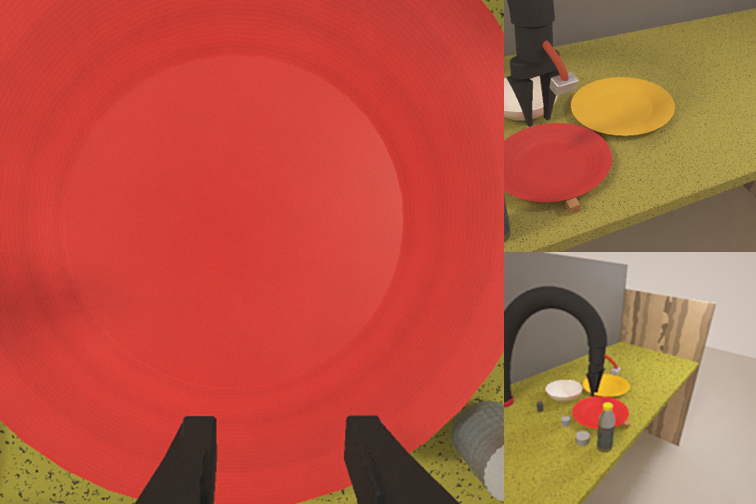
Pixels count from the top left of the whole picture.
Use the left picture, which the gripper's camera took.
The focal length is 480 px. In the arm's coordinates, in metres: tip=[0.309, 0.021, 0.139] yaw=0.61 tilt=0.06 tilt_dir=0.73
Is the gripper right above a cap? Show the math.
Cap: pixel (503, 452)
Where the gripper would land: (250, 307)
Error right in the picture: about 0.103 m
Error up in the picture: about -0.056 m
Picture right, in the arm's axes = (cos(yaw), sin(yaw)) = (cos(0.61), sin(0.61)) = (0.820, 0.573)
Picture up, in the arm's axes = (-sin(yaw), cos(yaw)) = (-0.573, 0.820)
Move = error right * picture right + error up * picture up = 0.103 * (0.820, 0.573) + (-0.056) * (-0.573, 0.820) = (0.117, 0.013) m
Target = tip + move = (0.309, 0.021) + (0.117, 0.013) = (0.426, 0.034) m
Distance to move = sqrt(0.117^2 + 0.013^2) = 0.118 m
Lined up (within 0.02 m)? 0.118 >= 0.02, so no
